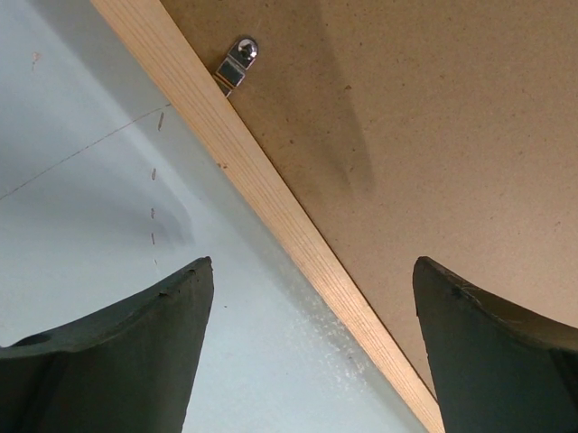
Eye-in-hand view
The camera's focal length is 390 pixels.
What's the camera's distance to the spot at pixel <109, 310>? (in centimetres) Reply in plain English. Answer: Its depth is about 9.6 cm.
What is the distance between the camera and the spot at pixel <413, 211>? (in centimetres) Reply in plain English. Answer: Depth: 18.0 cm.
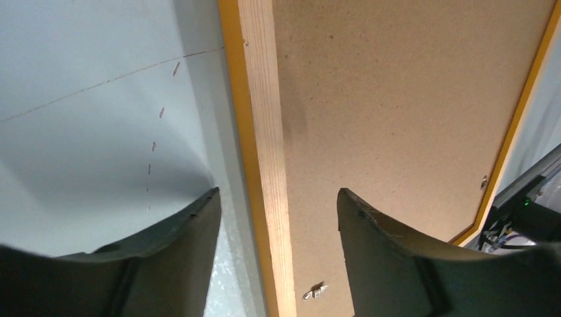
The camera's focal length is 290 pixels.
What's the camera's distance to the spot at pixel <379, 96>? (in centimetres) Reply in plain English. Answer: Its depth is about 18.6 cm.
What is the distance between the camera and the spot at pixel <346, 151>? (in centimetres) Reply in plain English. Answer: Depth: 19.0 cm.
